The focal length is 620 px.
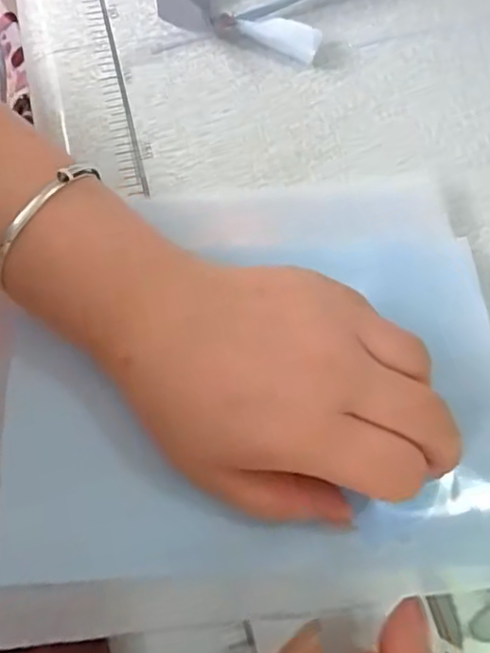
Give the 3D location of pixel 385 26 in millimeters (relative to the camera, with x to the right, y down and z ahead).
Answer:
(86, -183, 360)

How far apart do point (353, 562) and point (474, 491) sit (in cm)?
5.5

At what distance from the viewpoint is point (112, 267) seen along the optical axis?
238mm

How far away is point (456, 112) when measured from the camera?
1.152 feet

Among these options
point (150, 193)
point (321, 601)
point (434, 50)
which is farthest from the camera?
point (434, 50)

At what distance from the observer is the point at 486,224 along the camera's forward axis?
1.085 ft

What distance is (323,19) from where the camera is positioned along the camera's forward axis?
13.81 inches

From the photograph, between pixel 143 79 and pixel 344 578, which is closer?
pixel 344 578

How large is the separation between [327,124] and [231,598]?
23.0 cm

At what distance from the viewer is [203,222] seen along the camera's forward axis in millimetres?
300

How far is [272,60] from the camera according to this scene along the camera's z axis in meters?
0.34

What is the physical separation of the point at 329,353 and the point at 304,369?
0.039 ft

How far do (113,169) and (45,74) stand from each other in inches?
3.09

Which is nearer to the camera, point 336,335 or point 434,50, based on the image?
point 336,335

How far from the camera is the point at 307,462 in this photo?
23.3 centimetres

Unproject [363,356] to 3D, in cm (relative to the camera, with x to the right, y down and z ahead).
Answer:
(4.2, 0.8, 24.1)

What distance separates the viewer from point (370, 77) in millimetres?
350

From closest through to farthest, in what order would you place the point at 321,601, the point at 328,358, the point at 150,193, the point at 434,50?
the point at 328,358 < the point at 321,601 < the point at 150,193 < the point at 434,50

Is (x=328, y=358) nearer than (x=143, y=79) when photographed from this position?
Yes

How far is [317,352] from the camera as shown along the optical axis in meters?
0.24

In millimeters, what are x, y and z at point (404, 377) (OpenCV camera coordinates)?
(56, 15, 243)

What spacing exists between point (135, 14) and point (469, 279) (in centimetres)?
23.4

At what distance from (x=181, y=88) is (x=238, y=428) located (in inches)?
7.61
